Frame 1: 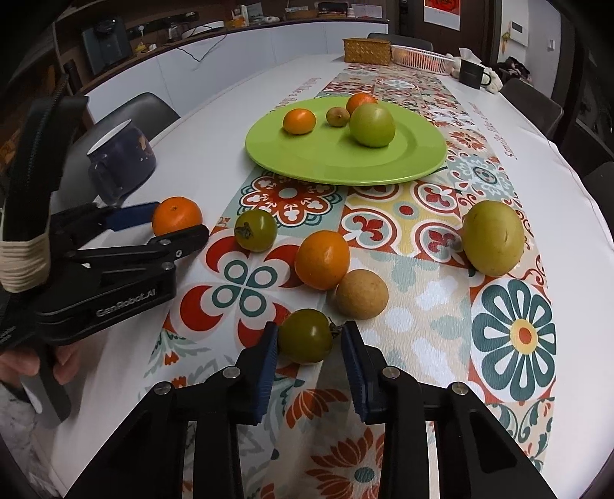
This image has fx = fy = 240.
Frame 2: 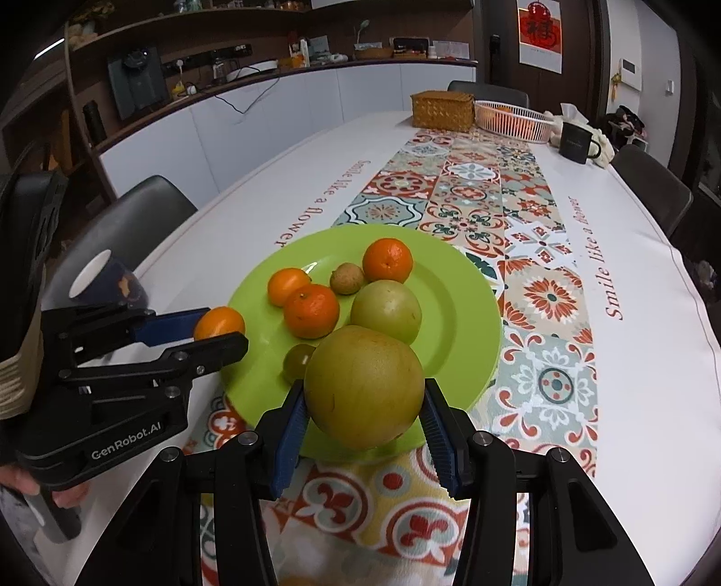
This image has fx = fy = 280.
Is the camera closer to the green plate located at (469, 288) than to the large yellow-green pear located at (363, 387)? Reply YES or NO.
NO
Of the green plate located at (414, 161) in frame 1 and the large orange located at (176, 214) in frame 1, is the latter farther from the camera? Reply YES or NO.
NO
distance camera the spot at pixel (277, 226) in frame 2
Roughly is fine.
The spot at pixel (277, 226) in frame 2 sits about 34 cm away.
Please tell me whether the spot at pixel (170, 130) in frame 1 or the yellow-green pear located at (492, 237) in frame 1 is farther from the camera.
I'd go with the spot at pixel (170, 130) in frame 1.
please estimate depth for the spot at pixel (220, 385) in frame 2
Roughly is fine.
It's roughly 19 cm from the lens.
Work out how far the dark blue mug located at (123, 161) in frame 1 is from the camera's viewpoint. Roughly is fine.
Looks like 20 cm.
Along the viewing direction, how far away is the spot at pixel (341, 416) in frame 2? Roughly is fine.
It's 8 cm away.
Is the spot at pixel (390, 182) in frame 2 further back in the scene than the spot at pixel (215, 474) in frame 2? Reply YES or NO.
YES
